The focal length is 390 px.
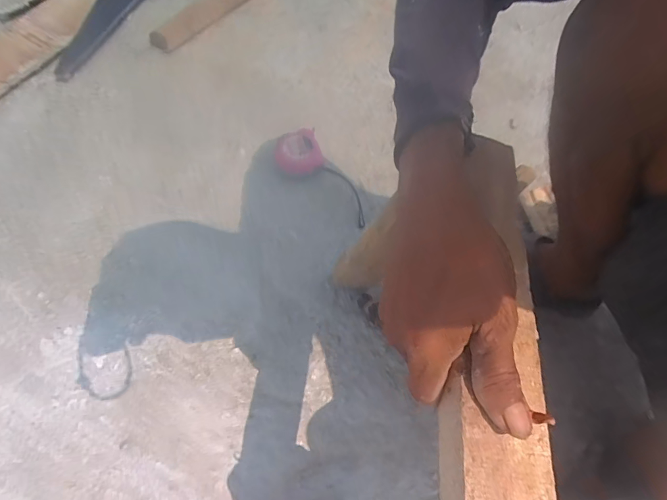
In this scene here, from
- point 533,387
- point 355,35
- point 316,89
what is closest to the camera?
point 533,387

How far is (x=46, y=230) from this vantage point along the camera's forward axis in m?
0.61

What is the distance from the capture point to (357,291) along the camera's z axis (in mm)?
570

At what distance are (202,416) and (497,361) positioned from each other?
1.331 ft

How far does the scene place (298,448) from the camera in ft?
1.57

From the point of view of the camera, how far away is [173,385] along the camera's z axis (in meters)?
0.50

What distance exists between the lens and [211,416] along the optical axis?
0.48m

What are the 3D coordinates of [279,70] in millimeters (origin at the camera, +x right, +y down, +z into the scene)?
(-107, -354, 764)

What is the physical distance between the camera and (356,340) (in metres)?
0.54

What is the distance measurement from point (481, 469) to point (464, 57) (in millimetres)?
258

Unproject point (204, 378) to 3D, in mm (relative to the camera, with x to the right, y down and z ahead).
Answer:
(-168, 168, 508)

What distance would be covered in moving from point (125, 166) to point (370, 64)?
54.7cm

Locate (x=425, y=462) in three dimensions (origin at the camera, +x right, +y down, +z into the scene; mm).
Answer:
(114, 265, 483)

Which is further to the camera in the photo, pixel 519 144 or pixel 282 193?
pixel 519 144

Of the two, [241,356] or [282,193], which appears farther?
[282,193]

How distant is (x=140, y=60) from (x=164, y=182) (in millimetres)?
320

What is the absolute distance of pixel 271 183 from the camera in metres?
0.64

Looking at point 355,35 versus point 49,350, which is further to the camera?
point 355,35

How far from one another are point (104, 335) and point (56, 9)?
85.3 cm

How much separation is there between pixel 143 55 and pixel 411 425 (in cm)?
82.8

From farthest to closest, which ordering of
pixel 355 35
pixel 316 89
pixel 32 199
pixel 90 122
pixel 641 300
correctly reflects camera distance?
pixel 355 35
pixel 316 89
pixel 90 122
pixel 32 199
pixel 641 300

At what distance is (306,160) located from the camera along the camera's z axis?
2.175 ft

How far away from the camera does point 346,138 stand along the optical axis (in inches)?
27.98
